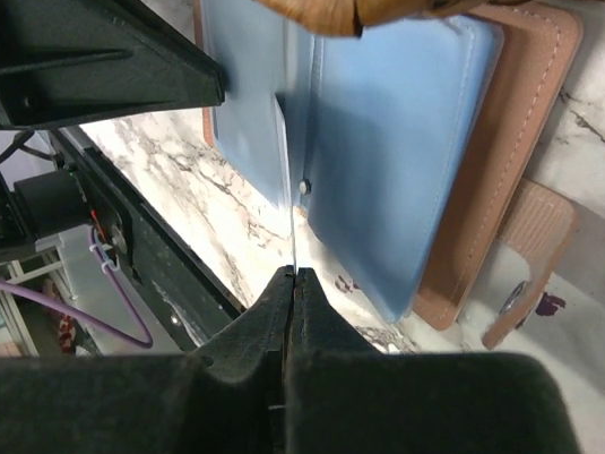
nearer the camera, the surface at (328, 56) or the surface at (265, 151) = The surface at (328, 56).
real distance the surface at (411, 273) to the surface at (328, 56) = 72 millimeters.
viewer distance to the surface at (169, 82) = 175 millimeters.
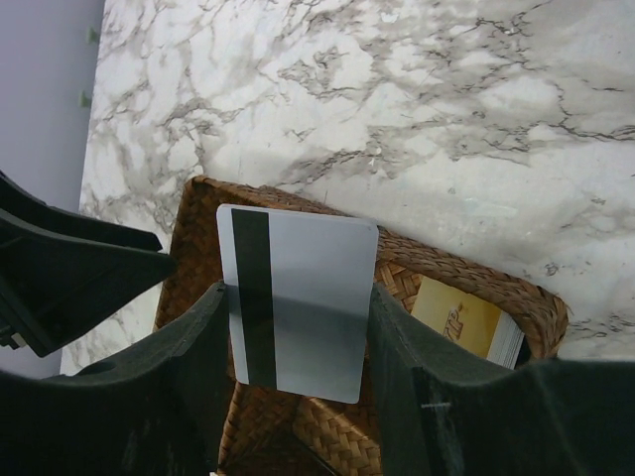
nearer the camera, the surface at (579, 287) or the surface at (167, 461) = The surface at (167, 461).
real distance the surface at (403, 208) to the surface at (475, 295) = 111 millimeters.
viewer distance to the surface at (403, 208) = 275 millimeters.
